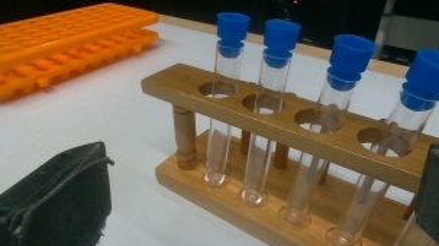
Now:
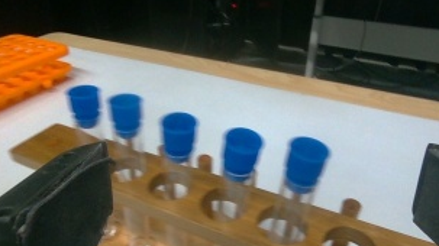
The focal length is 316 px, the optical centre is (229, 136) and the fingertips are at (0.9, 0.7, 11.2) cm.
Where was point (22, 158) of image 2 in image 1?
[155, 88]
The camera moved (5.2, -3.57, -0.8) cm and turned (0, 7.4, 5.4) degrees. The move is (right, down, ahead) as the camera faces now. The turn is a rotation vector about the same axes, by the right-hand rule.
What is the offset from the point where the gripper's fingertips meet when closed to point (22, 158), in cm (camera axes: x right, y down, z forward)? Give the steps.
Match in image 1: (155, 88)
Lens distortion: small
With the camera's turn undone = (155, 88) rotated by (0, -7.4, -5.4) degrees = (106, 95)
Disparity in x = 106 - 22 = 84 px
Pixels from centre = 106 - 229 = -123 px
Depth = (focal length · move right - pixels from centre · move ahead) / disparity = (316 · 5.2 - (-123) · (-0.8)) / 84 = (1643.2 - 98.4) / 84 = 1544.8 / 84 = 18.4 cm
Right of the camera = (x - centre x) · depth / focal length = (22 - 229) · 18.4 / 316 = -12.1 cm
Down from the camera = (y - centre y) · depth / focal length = (158 - 136) · 18.4 / 316 = 1.3 cm
Offset = (right, down, depth) - fingertips = (-12.1, 1.3, 18.4) - (0.9, 0.7, 11.2) = (-13.0, 0.6, 7.2) cm
Between the fingers? no
